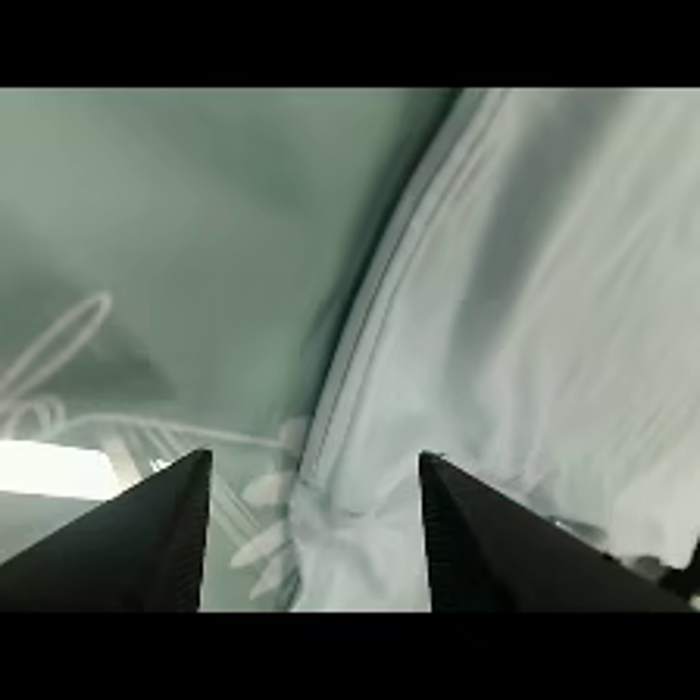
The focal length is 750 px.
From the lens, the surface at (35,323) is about 15 cm away.
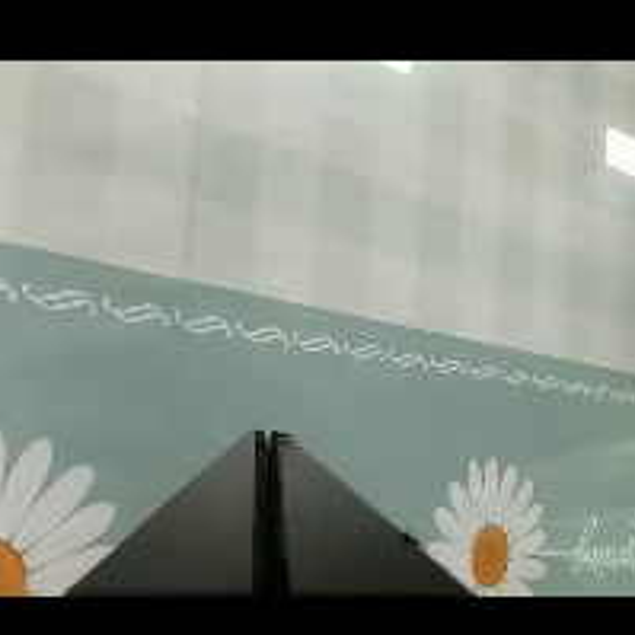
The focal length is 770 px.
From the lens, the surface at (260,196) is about 38 cm away.
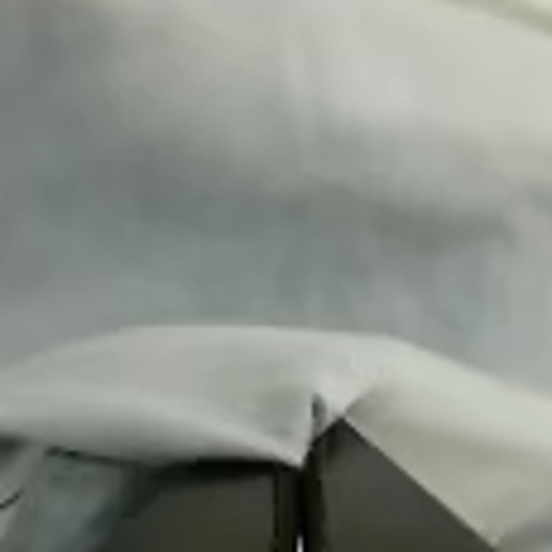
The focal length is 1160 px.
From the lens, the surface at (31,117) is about 25 cm away.
